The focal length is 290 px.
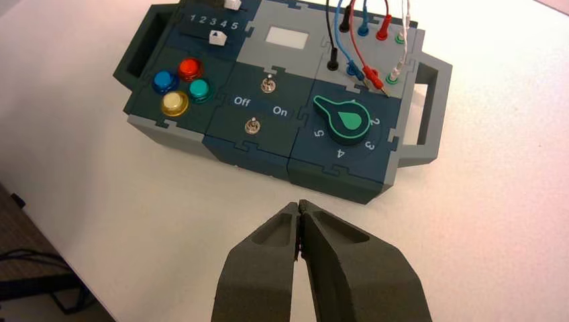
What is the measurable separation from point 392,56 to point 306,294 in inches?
11.68

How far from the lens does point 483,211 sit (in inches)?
13.80

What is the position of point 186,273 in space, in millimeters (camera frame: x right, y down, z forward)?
(-118, 140, 358)

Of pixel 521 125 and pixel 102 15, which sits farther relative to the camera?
pixel 102 15

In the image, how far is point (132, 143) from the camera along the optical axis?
41.9 centimetres

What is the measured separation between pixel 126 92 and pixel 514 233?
569mm

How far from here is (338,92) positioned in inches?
12.60

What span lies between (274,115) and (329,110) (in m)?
0.062

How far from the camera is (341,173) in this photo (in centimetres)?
29.3

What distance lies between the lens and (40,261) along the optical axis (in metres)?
0.567

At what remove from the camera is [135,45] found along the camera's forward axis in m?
0.363

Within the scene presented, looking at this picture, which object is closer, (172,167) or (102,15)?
(172,167)

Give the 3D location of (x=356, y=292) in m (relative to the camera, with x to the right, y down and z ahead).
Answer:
(0.019, 0.032, 0.069)

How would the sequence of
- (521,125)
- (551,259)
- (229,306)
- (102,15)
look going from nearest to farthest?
(229,306) → (551,259) → (521,125) → (102,15)

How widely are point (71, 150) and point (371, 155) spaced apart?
428mm

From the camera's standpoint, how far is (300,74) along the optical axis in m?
0.331

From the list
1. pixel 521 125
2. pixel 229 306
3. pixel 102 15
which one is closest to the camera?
pixel 229 306

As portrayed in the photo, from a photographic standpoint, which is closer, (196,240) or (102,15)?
(196,240)

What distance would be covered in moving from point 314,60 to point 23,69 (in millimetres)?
497

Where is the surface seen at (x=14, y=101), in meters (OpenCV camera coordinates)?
(-0.432, -0.099, 0.460)

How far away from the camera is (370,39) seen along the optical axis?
1.106ft

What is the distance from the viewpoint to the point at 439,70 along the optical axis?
1.044 feet

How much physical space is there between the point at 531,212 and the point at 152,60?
0.502 metres
